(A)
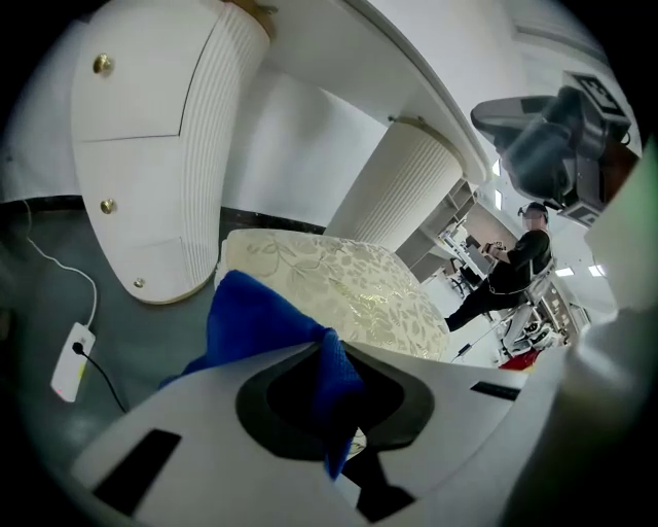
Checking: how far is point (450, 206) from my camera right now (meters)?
~1.216 m
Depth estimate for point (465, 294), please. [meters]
~2.988 m
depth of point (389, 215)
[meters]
~0.460 m
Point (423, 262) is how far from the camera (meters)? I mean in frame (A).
~1.494 m
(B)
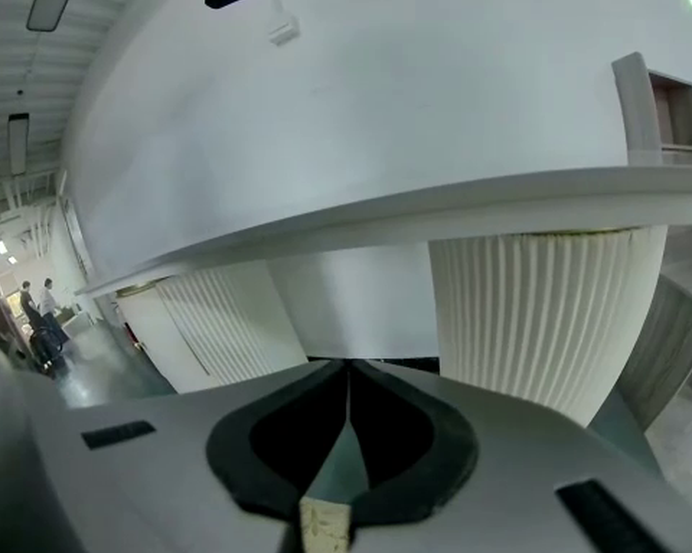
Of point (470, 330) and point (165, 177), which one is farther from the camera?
point (165, 177)
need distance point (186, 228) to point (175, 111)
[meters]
~0.537 m
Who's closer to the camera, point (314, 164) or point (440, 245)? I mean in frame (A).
point (314, 164)
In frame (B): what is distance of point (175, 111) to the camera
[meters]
~0.628 m
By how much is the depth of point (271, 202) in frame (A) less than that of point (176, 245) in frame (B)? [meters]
0.206 m
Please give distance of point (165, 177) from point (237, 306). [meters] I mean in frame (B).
~0.890 m
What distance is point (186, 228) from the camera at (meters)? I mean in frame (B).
~0.877 m
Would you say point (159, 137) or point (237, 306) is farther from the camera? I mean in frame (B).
point (159, 137)
